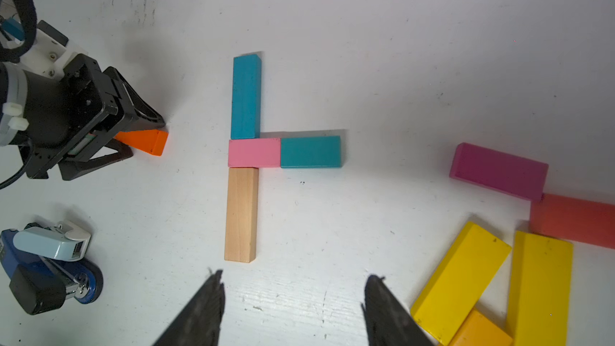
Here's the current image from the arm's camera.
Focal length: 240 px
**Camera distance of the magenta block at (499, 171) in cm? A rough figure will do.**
20 centimeters.

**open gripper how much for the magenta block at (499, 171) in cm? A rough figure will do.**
Just about 3 centimeters.

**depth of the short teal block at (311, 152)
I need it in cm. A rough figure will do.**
24 centimeters from the camera.

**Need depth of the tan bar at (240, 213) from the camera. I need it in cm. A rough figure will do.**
25 centimeters.

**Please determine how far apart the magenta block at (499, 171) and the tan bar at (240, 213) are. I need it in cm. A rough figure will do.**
23 centimeters

